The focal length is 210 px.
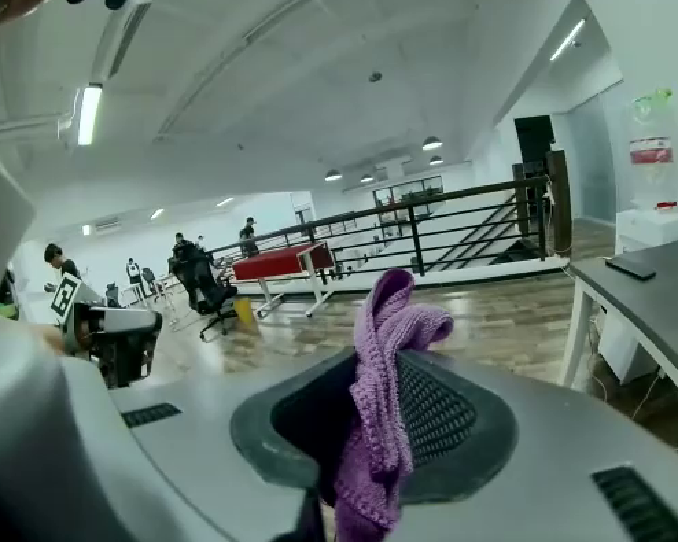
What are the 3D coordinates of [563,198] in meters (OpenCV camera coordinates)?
(2.241, -0.690, 1.273)

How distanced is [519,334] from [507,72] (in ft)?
9.471

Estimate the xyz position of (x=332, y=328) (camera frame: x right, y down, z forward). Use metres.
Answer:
(-0.068, 0.574, 2.065)

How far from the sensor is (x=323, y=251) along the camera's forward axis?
268.4 centimetres

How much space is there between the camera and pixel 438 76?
8.665 feet

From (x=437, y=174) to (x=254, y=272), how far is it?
5630 mm

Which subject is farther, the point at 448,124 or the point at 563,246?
the point at 448,124

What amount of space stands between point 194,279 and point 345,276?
80.12 inches

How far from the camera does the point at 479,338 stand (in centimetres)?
125.7

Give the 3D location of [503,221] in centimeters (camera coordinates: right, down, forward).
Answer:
(274.5, -79.4, 275.7)

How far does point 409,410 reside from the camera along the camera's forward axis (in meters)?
0.091

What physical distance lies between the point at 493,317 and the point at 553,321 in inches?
18.66

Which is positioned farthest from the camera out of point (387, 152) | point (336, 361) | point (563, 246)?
point (387, 152)

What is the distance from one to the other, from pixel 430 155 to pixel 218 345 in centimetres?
655.9

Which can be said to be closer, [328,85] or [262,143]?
[328,85]

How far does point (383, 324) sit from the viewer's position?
110 mm

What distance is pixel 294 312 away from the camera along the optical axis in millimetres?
2704

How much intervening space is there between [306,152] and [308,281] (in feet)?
12.525

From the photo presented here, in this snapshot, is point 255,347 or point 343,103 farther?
point 343,103

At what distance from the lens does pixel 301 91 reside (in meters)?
3.010

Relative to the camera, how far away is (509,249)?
9.220ft

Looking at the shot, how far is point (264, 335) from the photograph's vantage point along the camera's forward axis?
2.314 m

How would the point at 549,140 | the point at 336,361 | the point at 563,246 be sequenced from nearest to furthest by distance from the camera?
the point at 336,361, the point at 563,246, the point at 549,140
